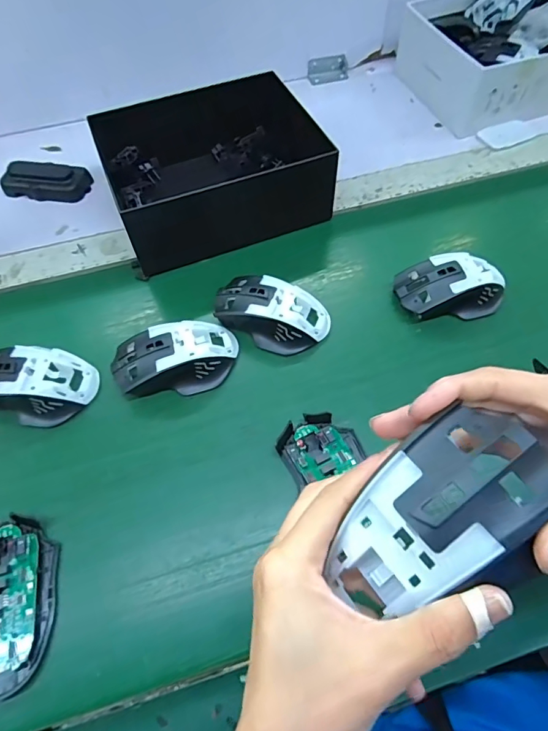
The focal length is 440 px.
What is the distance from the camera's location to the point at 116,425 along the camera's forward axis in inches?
15.81

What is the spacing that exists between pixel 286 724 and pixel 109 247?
47.7cm

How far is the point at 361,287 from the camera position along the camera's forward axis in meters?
0.47

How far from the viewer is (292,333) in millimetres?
422

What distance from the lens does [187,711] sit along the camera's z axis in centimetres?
29.4

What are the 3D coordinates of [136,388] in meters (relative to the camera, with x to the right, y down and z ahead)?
(-0.125, 0.021, 0.400)

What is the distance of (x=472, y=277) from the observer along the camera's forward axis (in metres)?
0.43

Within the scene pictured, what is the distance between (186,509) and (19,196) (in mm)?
460

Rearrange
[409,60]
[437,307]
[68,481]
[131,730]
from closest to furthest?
1. [131,730]
2. [68,481]
3. [437,307]
4. [409,60]

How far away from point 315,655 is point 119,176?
1.762 ft

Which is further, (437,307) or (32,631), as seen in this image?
(437,307)

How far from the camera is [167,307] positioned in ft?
1.64

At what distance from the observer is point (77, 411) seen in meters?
0.40

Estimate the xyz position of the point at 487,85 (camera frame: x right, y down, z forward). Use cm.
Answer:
(26.3, -34.4, 54.2)

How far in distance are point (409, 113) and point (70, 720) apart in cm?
76.5

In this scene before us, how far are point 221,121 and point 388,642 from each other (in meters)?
0.67

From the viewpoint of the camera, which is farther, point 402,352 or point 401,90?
point 401,90

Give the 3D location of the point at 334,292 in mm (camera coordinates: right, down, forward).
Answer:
(64, -76, 463)

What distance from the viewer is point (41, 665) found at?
1.014ft

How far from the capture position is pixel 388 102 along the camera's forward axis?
2.113 ft

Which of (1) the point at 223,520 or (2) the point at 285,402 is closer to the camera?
(1) the point at 223,520

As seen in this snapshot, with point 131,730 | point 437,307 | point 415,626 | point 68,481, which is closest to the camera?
point 415,626

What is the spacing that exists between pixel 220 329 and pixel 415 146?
1.257 feet
